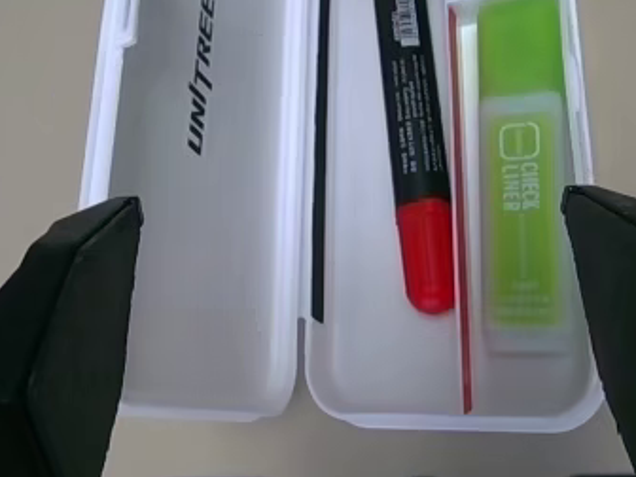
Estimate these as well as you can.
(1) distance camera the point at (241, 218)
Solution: 22.8 centimetres.
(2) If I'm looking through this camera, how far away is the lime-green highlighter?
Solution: 22.5 centimetres.
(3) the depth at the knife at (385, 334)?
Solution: I don't see a knife.
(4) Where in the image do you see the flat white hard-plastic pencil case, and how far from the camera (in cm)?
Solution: (260, 358), 22.5 centimetres
